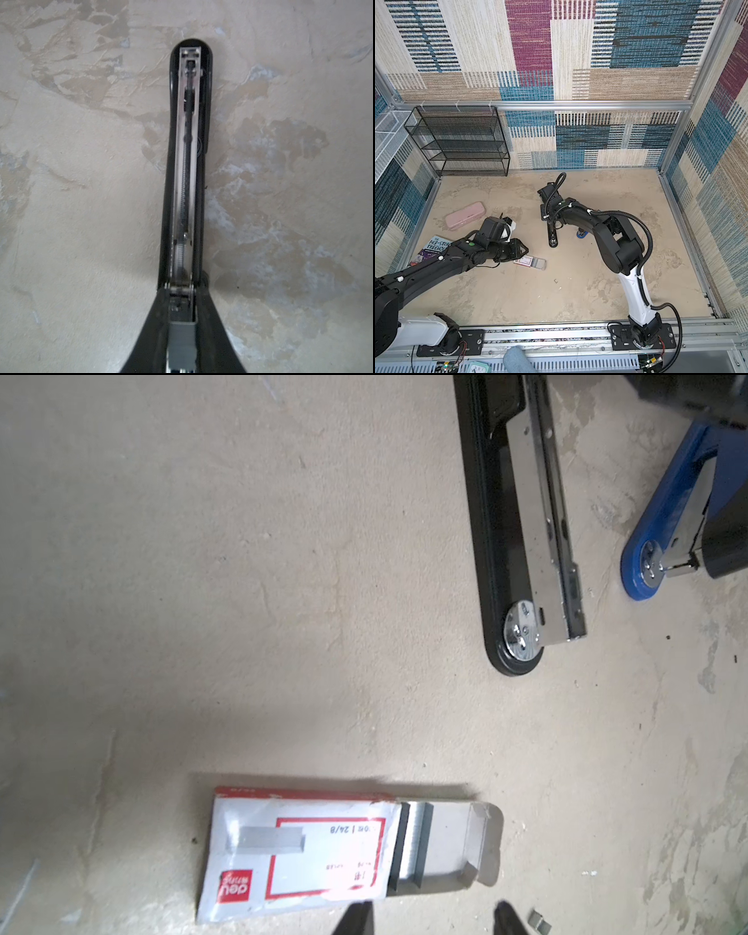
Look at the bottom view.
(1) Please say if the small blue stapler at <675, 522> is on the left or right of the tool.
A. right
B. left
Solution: A
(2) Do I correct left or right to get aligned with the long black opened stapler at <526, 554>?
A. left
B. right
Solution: B
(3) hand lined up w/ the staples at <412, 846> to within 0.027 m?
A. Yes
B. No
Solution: B
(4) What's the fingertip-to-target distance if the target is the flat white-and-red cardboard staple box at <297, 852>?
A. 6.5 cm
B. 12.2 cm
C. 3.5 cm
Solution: A
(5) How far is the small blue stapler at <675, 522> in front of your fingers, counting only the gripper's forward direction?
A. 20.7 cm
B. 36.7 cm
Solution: A
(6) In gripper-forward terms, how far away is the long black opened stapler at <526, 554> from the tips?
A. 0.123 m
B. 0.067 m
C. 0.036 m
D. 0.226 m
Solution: A
